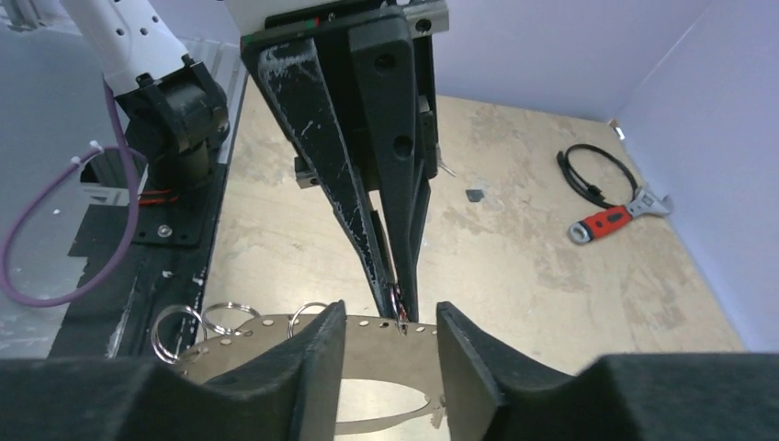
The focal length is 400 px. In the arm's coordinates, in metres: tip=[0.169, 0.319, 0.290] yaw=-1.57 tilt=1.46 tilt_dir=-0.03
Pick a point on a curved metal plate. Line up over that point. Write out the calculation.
Curved metal plate: pixel (390, 357)
Where the gripper would land: (316, 429)
Offset right in the image ≈ 0.012 m
Offset up in the image ≈ -0.006 m, ignoring height (the point only appears above the landing spot because of the viewpoint)
Image right, in the arm's axes = (cos(yaw), sin(yaw)) = (cos(-1.57), sin(-1.57)) = (0.001, -1.000)
Image up, in the arm's axes = (-sin(yaw), cos(yaw)) = (1.000, 0.001)
Move = offset right × image right + offset up × image up = 0.012 × (0.001, -1.000) + (-0.006) × (1.000, 0.001) = (-0.006, -0.012) m
Target = tip + move = (0.169, 0.319) + (-0.006, -0.012) = (0.163, 0.307) m
Distance to move = √((-0.006)² + (-0.012)²) = 0.013 m
Lined up already (within 0.02 m)? 0.013 < 0.02, so yes
